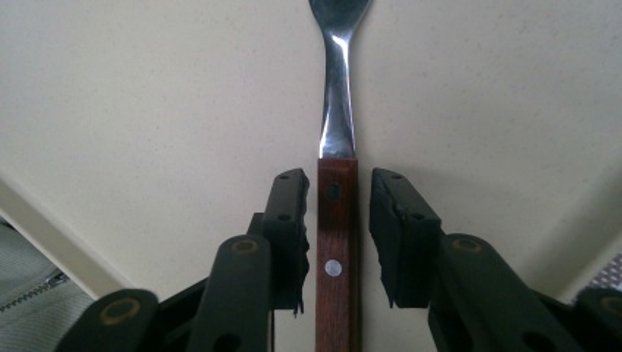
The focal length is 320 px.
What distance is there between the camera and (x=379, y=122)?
112 mm

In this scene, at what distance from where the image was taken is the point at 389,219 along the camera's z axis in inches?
3.03

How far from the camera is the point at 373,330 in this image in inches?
4.83

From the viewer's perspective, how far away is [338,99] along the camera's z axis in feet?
0.331

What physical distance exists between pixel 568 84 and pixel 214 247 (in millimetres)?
140

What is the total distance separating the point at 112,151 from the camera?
5.99 inches

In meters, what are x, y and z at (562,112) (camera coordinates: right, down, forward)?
(0.075, -0.019, 0.095)

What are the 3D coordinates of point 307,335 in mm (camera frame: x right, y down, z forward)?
(-1, 66, 132)

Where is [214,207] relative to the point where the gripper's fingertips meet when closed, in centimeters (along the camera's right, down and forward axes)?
(-5.0, 0.7, 2.6)

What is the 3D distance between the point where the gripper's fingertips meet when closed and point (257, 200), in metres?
0.036

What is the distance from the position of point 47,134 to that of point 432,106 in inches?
7.33

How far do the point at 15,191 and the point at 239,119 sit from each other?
0.144 meters

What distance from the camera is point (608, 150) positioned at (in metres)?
0.092

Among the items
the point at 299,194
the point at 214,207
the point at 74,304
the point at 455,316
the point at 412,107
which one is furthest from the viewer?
the point at 74,304

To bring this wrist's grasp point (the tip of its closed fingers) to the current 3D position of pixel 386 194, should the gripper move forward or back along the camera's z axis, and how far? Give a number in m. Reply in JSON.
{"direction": "back", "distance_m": 0.031}

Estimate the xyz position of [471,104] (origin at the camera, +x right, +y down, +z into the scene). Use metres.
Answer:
(0.052, -0.023, 0.102)

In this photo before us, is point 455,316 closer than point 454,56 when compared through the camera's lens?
Yes

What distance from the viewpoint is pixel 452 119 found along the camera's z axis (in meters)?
0.104

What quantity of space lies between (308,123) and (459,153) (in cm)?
5.4

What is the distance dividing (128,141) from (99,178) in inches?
1.08

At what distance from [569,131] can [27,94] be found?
238 mm

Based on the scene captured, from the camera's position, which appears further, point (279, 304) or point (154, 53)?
point (154, 53)

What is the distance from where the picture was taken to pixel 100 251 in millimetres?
162

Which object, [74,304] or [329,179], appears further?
[74,304]

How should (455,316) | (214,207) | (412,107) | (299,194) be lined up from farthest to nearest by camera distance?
(214,207)
(412,107)
(299,194)
(455,316)

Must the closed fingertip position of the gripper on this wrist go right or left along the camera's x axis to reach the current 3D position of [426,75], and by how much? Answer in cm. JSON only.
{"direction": "right", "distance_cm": 2.9}

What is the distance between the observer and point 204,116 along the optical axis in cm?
13.4
